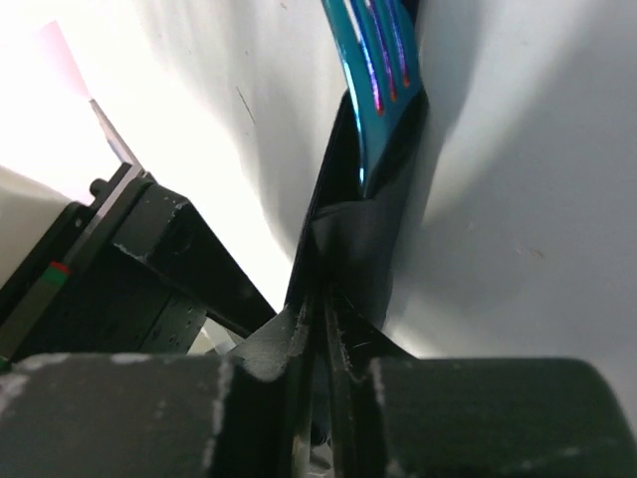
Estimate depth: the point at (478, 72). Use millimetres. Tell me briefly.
From the viewpoint of this photo, the point at (478, 72) is 72 mm away.
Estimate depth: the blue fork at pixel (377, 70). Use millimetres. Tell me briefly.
From the viewpoint of this photo, the blue fork at pixel (377, 70) is 77 mm away.
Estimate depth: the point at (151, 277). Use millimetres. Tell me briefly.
From the viewpoint of this photo, the point at (151, 277) is 133 mm away.
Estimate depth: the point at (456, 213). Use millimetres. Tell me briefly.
From the viewpoint of this photo, the point at (456, 213) is 93 mm away.
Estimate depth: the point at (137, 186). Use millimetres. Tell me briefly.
From the viewpoint of this photo, the point at (137, 186) is 111 mm away.
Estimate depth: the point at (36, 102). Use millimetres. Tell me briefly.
From the viewpoint of this photo, the point at (36, 102) is 602 mm away.
